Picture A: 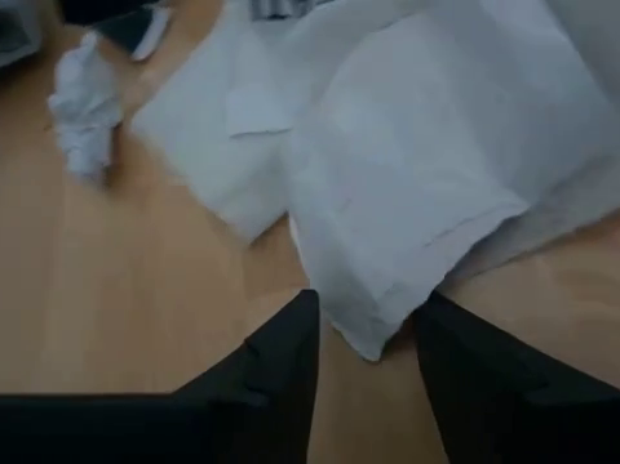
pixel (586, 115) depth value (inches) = 4.0
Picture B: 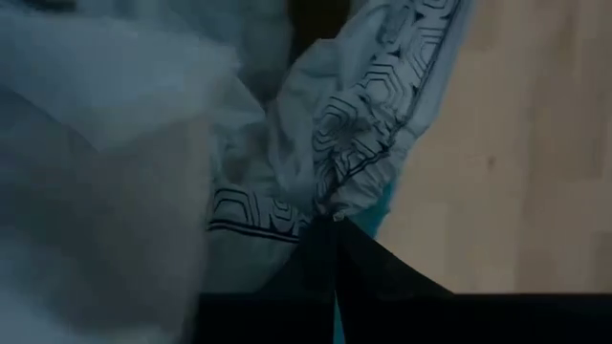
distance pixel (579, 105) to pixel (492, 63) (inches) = 4.4
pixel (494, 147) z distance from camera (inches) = 14.5
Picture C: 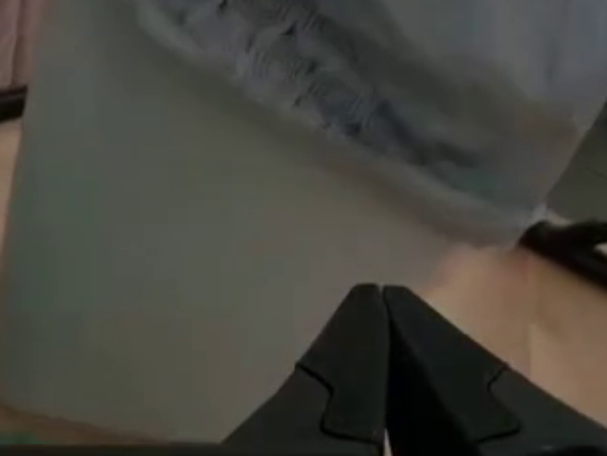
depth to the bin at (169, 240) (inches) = 10.0
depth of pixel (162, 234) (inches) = 9.9
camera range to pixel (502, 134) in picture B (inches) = 14.4
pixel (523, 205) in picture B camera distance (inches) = 14.5
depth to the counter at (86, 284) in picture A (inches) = 6.4
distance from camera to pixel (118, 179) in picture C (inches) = 9.5
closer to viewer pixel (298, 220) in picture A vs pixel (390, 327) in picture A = pixel (390, 327) in picture A
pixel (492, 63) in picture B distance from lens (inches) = 14.3
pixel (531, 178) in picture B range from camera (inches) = 14.4
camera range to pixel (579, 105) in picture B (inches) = 14.1
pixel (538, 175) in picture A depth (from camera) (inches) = 4.0
